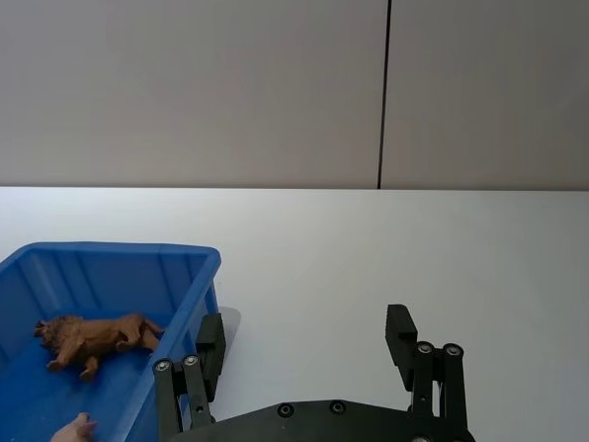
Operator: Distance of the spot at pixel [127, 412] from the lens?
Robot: 0.195 m
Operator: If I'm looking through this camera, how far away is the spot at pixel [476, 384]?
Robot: 0.285 m
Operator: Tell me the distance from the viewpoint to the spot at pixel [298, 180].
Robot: 0.569 m
